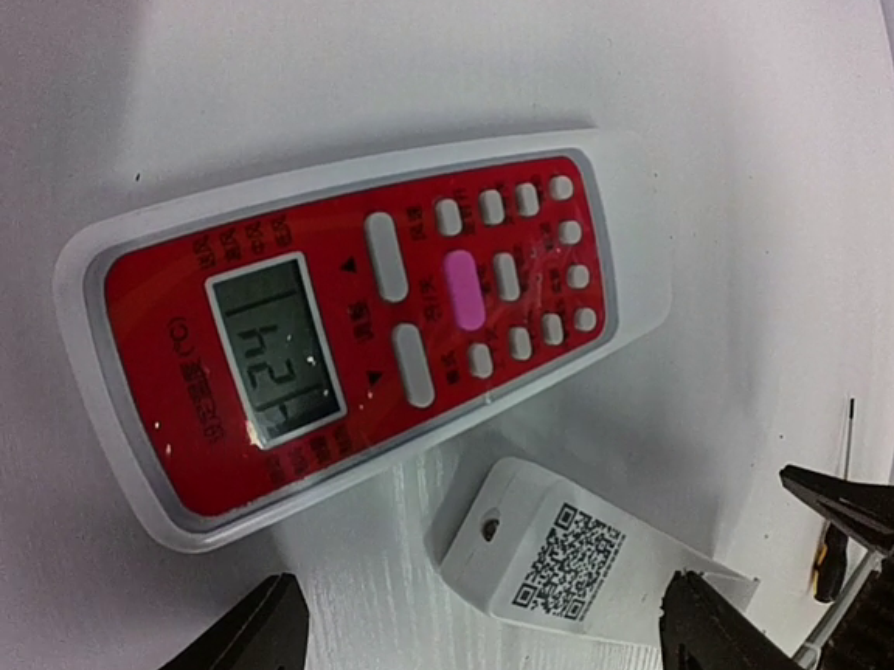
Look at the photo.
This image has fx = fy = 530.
Sweeping upward from the bottom border of the picture, would the wide remote located at (x=357, y=331) be reached before the slim remote located at (x=559, y=556)?
no

If a robot used the wide remote located at (x=357, y=331)'s position as its estimate of where the slim remote located at (x=559, y=556) is, which way would that estimate be off in the image, left or right?
left

Would moving the slim remote located at (x=559, y=556) a bit to the left, as the camera sees it, bring it sideways closer to the wide remote located at (x=357, y=331)?
yes

